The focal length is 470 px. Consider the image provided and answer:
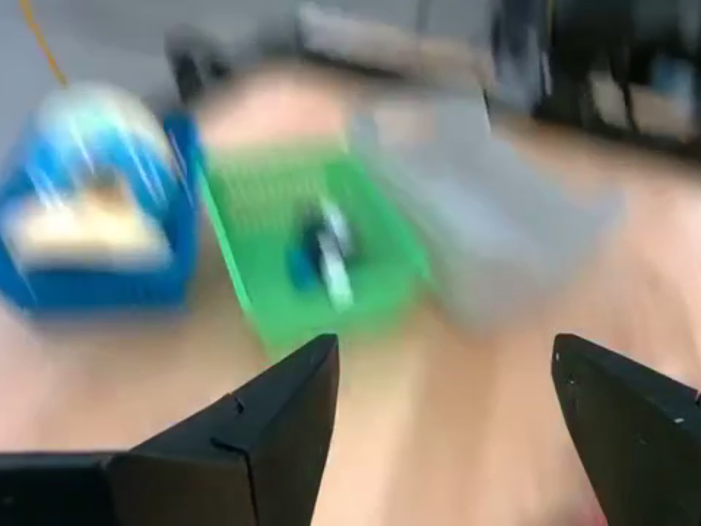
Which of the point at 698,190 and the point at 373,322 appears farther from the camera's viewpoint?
the point at 698,190

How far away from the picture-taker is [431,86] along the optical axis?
60.8 cm

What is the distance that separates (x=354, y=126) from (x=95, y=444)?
27.7 centimetres

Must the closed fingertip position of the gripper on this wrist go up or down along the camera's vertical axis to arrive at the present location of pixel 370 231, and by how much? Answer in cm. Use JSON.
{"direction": "up", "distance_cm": 4.3}

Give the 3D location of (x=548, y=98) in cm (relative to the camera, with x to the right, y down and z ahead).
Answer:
(23.8, -19.8, 54.6)

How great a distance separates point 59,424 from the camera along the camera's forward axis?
0.270 m

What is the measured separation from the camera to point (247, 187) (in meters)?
0.367

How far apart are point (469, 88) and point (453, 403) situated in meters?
0.469

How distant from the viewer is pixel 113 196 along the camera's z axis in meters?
0.334

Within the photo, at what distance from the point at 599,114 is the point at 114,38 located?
2554 millimetres

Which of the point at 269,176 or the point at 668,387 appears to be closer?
the point at 668,387

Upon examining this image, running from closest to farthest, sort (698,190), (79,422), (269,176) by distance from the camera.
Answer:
(79,422)
(269,176)
(698,190)

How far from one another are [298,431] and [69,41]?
9.606 feet

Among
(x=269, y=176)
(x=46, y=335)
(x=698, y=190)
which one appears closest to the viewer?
(x=46, y=335)

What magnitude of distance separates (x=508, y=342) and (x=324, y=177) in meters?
0.191

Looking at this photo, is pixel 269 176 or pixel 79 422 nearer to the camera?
pixel 79 422

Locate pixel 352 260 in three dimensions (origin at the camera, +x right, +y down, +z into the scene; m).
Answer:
(0.002, -0.002, 0.362)

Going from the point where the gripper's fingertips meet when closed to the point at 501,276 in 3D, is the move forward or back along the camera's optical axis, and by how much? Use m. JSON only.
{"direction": "forward", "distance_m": 0.170}

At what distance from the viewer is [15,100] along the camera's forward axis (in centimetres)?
216.0

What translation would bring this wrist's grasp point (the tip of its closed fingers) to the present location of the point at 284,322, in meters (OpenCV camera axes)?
(-0.057, 0.012, 0.154)

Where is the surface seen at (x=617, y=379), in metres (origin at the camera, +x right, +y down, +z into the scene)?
(0.045, 0.020, 0.076)

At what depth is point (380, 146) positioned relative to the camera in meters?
0.401

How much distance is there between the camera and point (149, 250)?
28.9cm

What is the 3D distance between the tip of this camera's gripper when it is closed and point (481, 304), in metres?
0.199

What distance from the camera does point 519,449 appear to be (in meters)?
0.266

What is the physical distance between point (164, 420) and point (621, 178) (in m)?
0.492

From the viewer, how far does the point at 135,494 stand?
4.0cm
